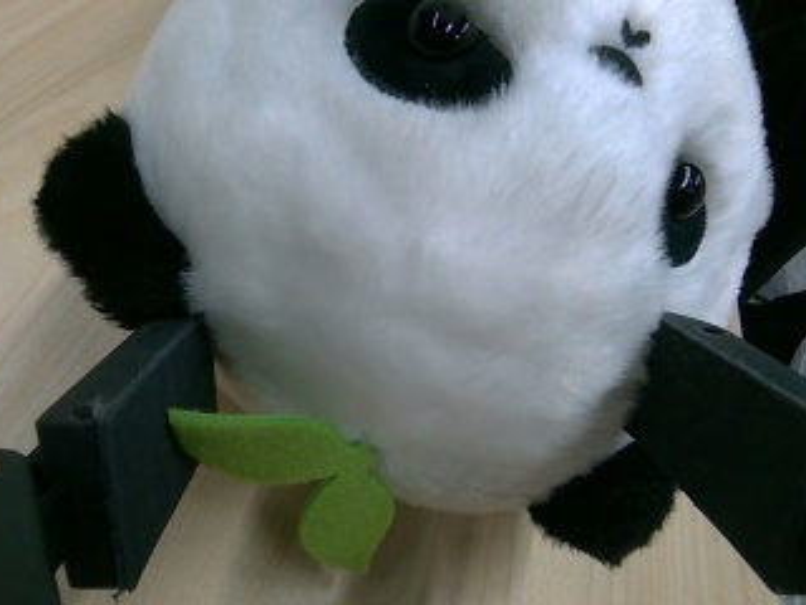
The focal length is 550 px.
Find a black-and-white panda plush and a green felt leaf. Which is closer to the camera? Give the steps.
Black-and-white panda plush: at (431, 185), depth ≈ 6.6 cm
Green felt leaf: at (346, 515), depth ≈ 8.7 cm
Comparison: 6.6 < 8.7
Closer to the camera: black-and-white panda plush
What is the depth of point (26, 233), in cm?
15.2
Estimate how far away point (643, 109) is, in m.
0.070
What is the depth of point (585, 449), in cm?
8.1
